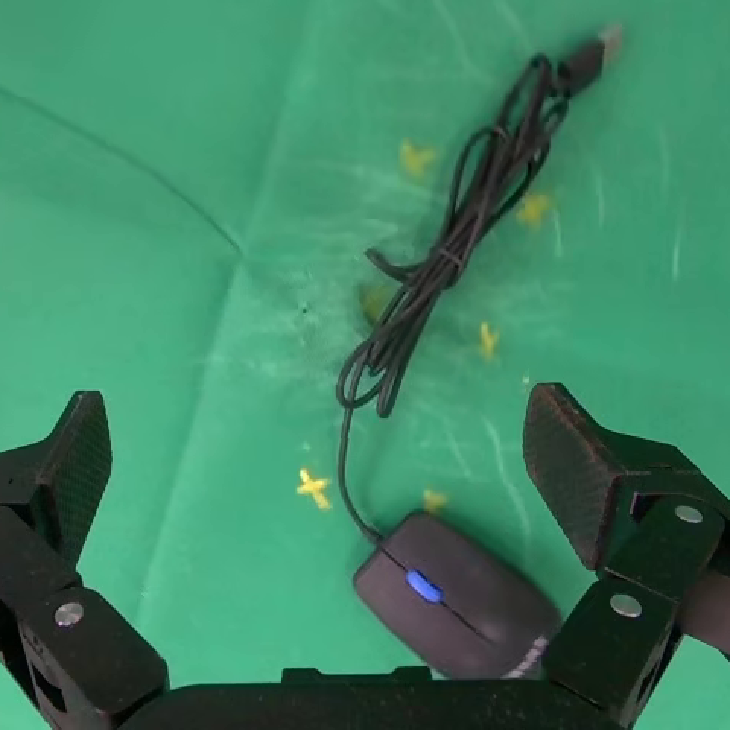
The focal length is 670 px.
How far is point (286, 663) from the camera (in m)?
0.329
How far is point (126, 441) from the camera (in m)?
0.290
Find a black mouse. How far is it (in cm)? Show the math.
Pixel: (453, 598)
Opposite edges: (418, 654), (500, 559)
Size in the image = √((500 - 418)² + (654 - 559)²) = 125 px
True size ≈ 5.9 cm
Distance = focal length · true size / size in the image = 670 · 5.9 / 125 = 31.6 cm
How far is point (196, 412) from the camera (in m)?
0.289
